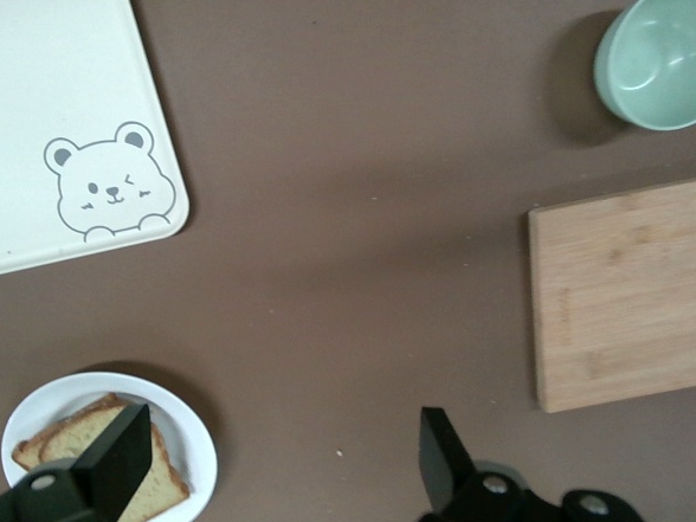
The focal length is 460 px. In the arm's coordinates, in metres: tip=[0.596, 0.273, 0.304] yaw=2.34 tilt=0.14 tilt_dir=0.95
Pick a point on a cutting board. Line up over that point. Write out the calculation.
Cutting board: pixel (613, 258)
Where the gripper would land: (298, 235)
Offset right in the picture ~ 0.324 m
Offset up in the picture ~ -0.027 m
Picture right, in the arm's axes = (cos(yaw), sin(yaw)) = (cos(2.34), sin(2.34)) = (-0.696, 0.718)
Picture up, in the arm's axes = (-sin(yaw), cos(yaw)) = (-0.718, -0.696)
Move = offset right * picture right + offset up * picture up = 0.324 * (-0.696, 0.718) + (-0.027) * (-0.718, -0.696) = (-0.206, 0.251) m
New position = tip + move = (0.596, 0.273) + (-0.206, 0.251) = (0.390, 0.524) m
Length of the move = sqrt((-0.206)**2 + 0.251**2) = 0.325 m
Lined up before moving (within 0.02 m)? 0.325 >= 0.02, so no
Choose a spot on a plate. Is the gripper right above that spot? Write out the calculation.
Plate: pixel (63, 397)
Where the gripper would land: (298, 235)
Offset right in the picture ~ -0.250 m
Offset up in the picture ~ -0.163 m
Picture right, in the arm's axes = (cos(yaw), sin(yaw)) = (cos(2.34), sin(2.34)) = (-0.696, 0.718)
Picture up, in the arm's axes = (-sin(yaw), cos(yaw)) = (-0.718, -0.696)
Move = offset right * picture right + offset up * picture up = -0.250 * (-0.696, 0.718) + (-0.163) * (-0.718, -0.696) = (0.291, -0.066) m
New position = tip + move = (0.596, 0.273) + (0.291, -0.066) = (0.887, 0.207) m
Length of the move = sqrt(0.291**2 + (-0.066)**2) = 0.298 m
Lined up (within 0.02 m)? 0.298 >= 0.02, so no
